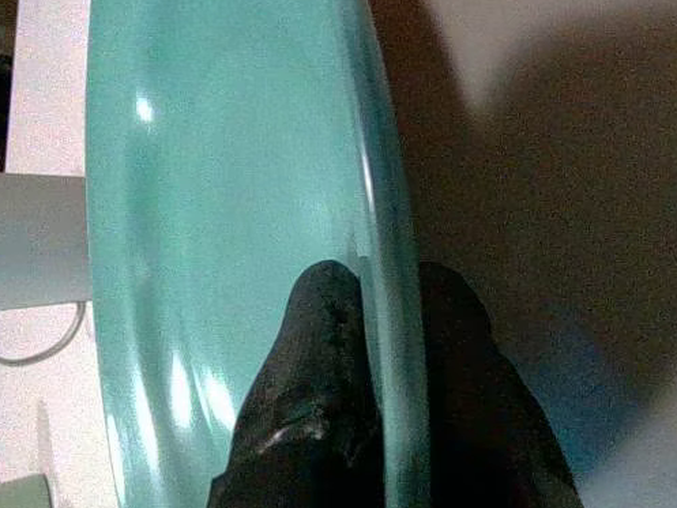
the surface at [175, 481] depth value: 19.2 centimetres
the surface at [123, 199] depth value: 20.7 centimetres
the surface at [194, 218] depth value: 17.5 centimetres
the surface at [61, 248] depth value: 27.3 centimetres
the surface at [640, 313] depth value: 8.2 centimetres
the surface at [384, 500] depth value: 6.3 centimetres
